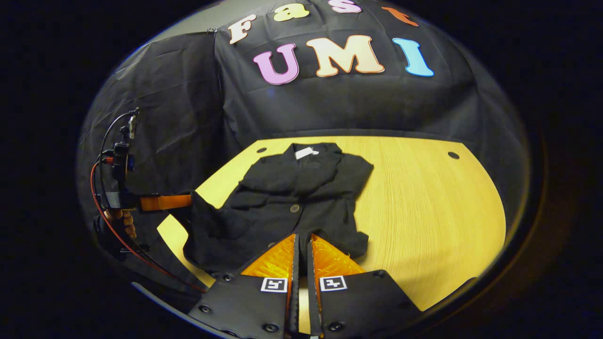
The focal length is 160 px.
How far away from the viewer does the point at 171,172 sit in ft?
2.299

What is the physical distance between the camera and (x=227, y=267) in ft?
0.715

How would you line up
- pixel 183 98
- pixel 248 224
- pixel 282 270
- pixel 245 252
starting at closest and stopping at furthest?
1. pixel 282 270
2. pixel 245 252
3. pixel 248 224
4. pixel 183 98

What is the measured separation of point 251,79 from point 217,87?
0.991 feet

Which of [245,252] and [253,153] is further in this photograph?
[253,153]

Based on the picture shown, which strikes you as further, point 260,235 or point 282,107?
point 282,107

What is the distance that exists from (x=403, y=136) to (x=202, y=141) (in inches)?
49.77

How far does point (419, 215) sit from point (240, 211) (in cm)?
40.8

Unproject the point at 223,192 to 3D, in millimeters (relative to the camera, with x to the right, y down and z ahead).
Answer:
(-247, 32, 467)

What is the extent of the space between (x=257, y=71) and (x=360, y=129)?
0.773 meters

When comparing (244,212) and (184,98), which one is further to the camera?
(184,98)

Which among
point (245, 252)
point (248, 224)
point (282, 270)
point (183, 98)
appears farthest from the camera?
point (183, 98)

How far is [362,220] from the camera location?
0.282 m

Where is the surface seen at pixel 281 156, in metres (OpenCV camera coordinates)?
(-0.067, -0.129, 0.611)

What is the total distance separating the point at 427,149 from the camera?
0.420 metres

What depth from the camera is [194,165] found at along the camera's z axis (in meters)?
0.857

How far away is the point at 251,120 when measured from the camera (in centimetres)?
102.1

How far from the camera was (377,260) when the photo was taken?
0.201 m

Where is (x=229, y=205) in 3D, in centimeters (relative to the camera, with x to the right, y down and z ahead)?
(-17.7, 6.3, 37.0)

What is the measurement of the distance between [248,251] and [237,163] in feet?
1.683

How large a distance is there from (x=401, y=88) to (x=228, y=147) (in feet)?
4.114

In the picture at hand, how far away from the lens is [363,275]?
6.5 centimetres

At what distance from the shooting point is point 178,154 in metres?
0.725
